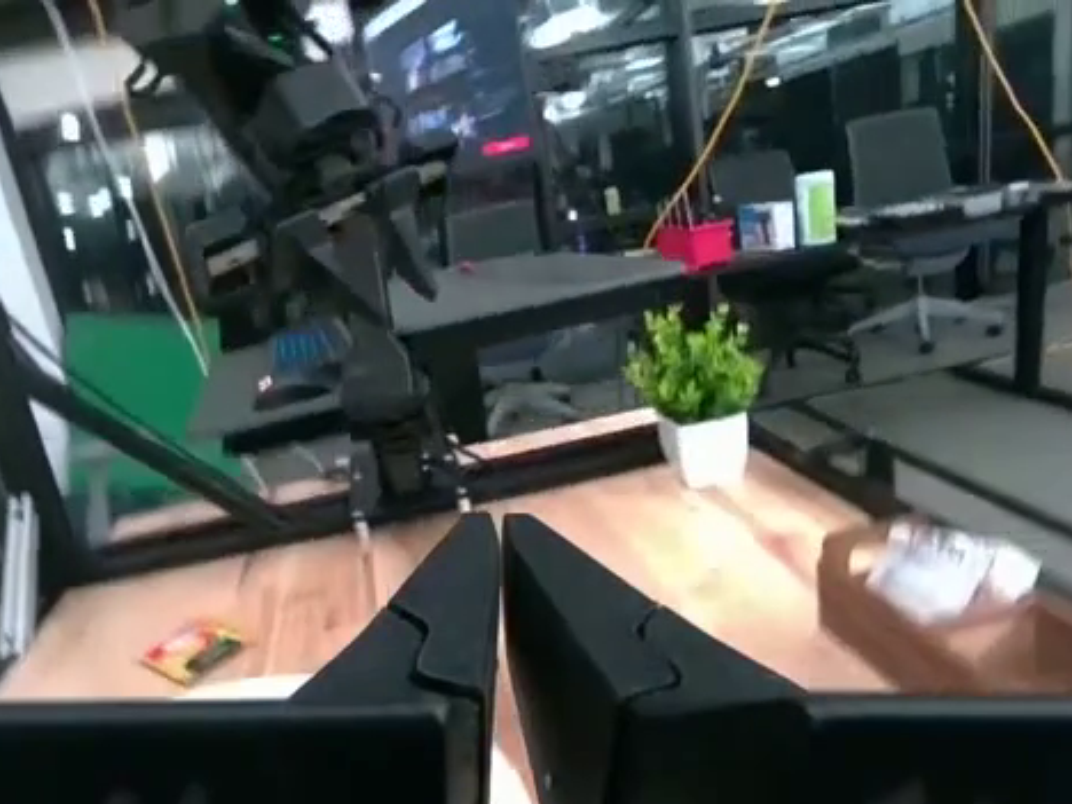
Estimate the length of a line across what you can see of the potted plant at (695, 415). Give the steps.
Real size ~ 15.0 cm
Edge pixels: (692, 330), (699, 485)
Apparent size = sqrt((699 - 692)**2 + (485 - 330)**2) = 155 px
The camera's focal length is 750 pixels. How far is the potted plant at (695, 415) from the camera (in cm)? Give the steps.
Depth = focal length * real size / apparent size = 750 * 15.0 / 155 = 72.6 cm
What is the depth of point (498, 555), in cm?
8.9
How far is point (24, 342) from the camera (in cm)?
69.2
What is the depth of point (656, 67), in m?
3.802
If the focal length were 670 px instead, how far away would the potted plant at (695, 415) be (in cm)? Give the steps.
Depth = focal length * real size / apparent size = 670 * 15.0 / 155 = 64.8 cm
